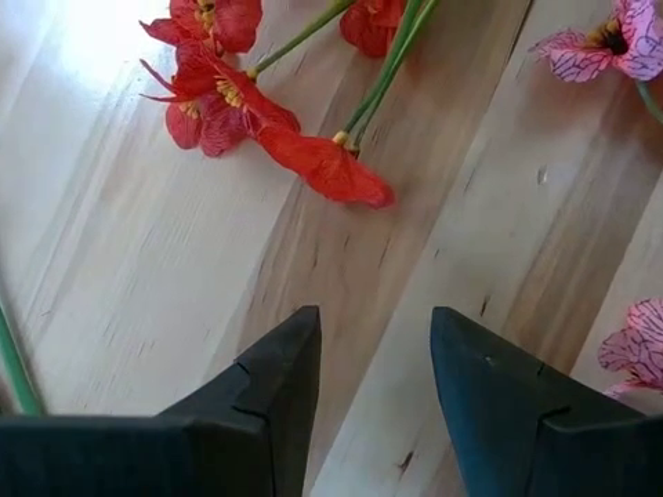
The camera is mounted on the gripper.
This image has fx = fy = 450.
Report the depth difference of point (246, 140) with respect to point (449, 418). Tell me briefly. The gap is 5.2 cm.
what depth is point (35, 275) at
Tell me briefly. Close to 16.4 cm.
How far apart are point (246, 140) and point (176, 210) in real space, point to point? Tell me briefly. That's roughly 3.3 cm.
